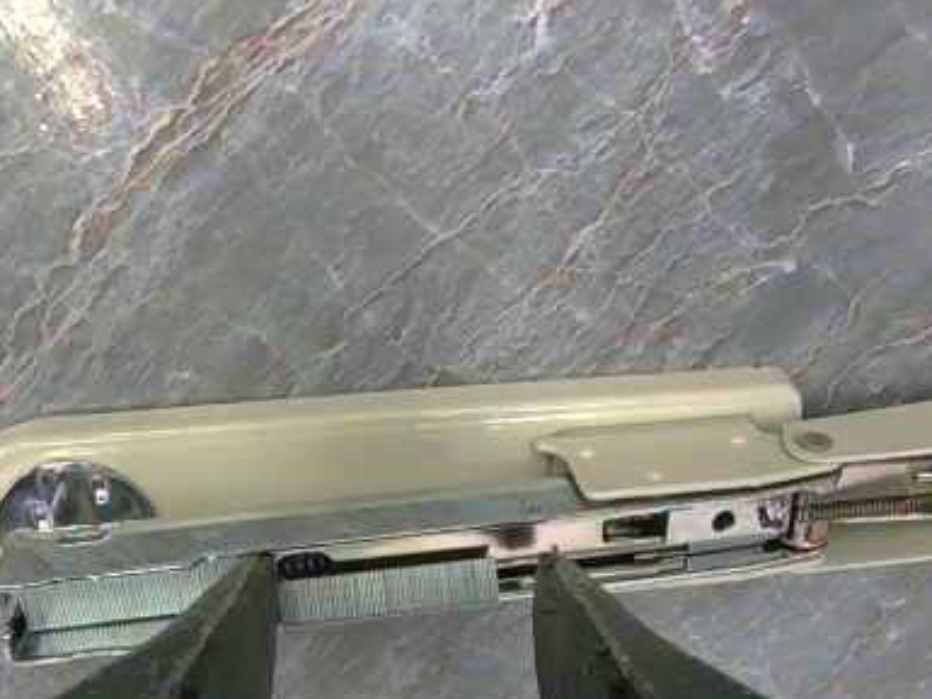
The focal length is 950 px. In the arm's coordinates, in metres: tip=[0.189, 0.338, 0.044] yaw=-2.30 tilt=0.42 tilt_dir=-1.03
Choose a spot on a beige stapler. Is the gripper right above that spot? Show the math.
Beige stapler: pixel (417, 499)
Spot straight below the gripper: (400, 569)
Error right in the image ~ 0.004 m
Error up in the image ~ 0.008 m
Image right, in the arm's axes = (cos(yaw), sin(yaw)) = (cos(-2.30), sin(-2.30)) = (-0.666, -0.746)
Image up, in the arm's axes = (-sin(yaw), cos(yaw)) = (0.746, -0.666)
Move = error right * image right + error up * image up = 0.004 * (-0.666, -0.746) + 0.008 * (0.746, -0.666) = (0.003, -0.008) m
Goal = tip + move = (0.189, 0.338) + (0.003, -0.008) = (0.192, 0.330) m
Length of the move = sqrt(0.003**2 + (-0.008)**2) = 0.009 m
Lined up (within 0.02 m)? 0.009 < 0.02, so yes
